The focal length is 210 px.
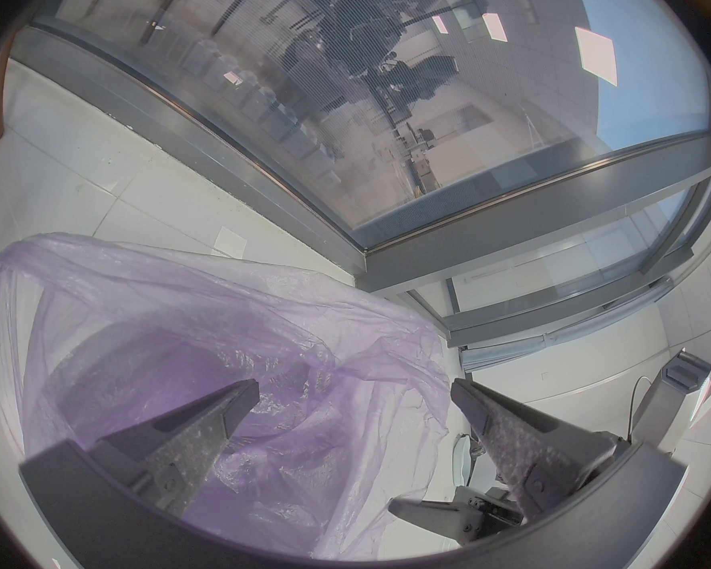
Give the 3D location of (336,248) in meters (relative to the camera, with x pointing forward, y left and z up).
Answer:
(0.607, 0.055, 0.105)

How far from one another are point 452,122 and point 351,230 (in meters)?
0.413

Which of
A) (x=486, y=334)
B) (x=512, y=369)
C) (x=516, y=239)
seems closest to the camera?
(x=516, y=239)

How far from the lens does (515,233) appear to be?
17.80 inches

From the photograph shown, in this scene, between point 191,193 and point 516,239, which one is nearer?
point 191,193

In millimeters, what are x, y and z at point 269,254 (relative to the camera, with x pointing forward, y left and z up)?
(451, 197, 68)

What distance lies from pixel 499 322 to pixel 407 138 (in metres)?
1.783

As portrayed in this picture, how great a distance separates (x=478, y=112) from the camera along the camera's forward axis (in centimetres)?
31.7

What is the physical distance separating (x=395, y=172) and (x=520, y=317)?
5.742 feet

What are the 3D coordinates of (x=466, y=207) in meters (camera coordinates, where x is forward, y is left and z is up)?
(0.552, -0.327, 0.226)

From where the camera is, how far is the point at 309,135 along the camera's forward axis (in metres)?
0.380

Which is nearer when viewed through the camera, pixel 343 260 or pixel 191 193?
pixel 191 193

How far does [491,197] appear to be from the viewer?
0.512 m

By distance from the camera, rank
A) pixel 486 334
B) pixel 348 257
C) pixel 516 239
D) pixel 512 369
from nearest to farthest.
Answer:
pixel 516 239 < pixel 348 257 < pixel 486 334 < pixel 512 369

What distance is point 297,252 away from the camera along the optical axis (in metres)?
0.534

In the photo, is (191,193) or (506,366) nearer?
(191,193)

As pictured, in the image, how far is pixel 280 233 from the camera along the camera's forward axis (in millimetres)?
498

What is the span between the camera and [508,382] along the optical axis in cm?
202.6

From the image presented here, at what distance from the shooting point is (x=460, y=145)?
391 mm

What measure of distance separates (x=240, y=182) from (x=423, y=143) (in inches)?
16.07

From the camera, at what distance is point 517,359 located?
6.361 feet

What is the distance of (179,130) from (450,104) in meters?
0.531

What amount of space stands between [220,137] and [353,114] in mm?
291
